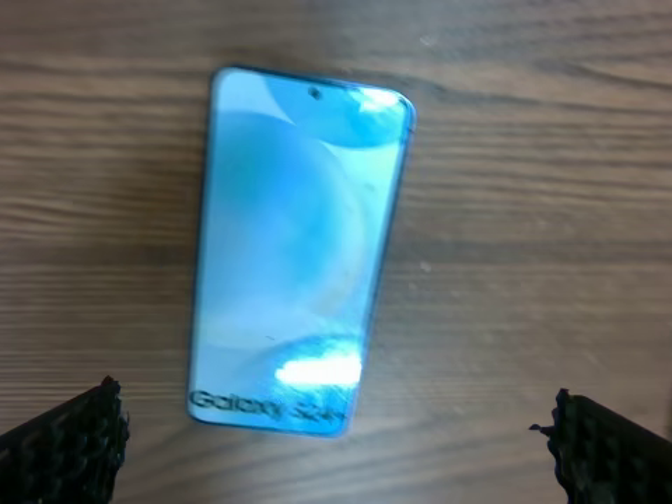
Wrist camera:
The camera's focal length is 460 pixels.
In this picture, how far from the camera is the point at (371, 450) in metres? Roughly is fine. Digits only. 0.23
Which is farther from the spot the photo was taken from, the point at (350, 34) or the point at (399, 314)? point at (399, 314)
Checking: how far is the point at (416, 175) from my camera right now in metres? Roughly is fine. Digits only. 0.19
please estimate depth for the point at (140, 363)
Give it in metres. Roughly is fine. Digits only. 0.21
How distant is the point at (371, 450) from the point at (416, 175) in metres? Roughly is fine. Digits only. 0.14
